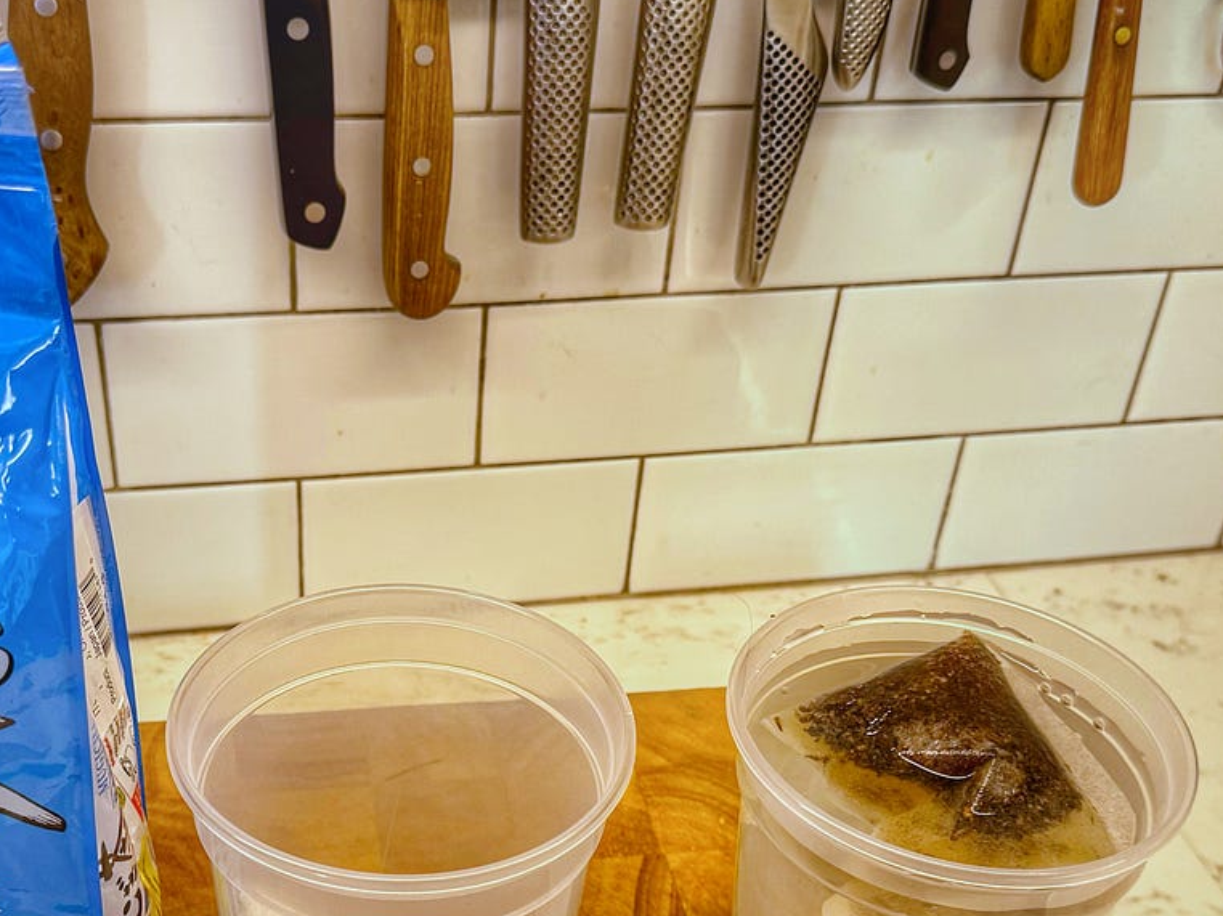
estimated depth of the plastic container rim at column 410, row 883 ... 0.55 meters.
point column 751, row 416 distance from viewpoint ... 0.82 meters.
point column 426, row 493 camera range ... 0.81 meters.
